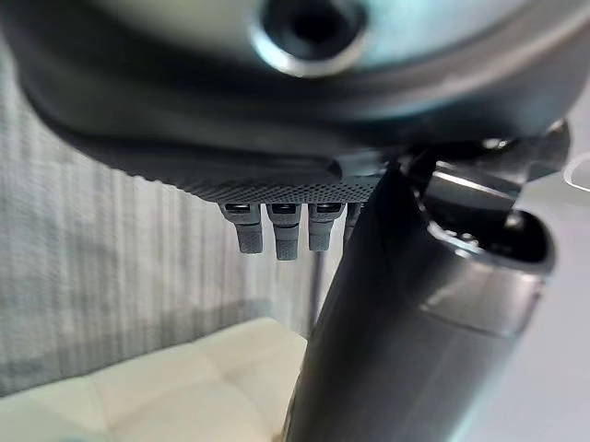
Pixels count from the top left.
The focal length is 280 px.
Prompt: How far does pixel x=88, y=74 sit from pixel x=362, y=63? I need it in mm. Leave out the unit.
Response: 48

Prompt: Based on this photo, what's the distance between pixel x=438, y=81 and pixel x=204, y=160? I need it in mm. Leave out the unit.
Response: 49

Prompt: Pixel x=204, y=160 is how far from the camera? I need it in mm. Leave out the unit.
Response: 64

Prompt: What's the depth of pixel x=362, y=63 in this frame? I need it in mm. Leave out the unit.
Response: 44

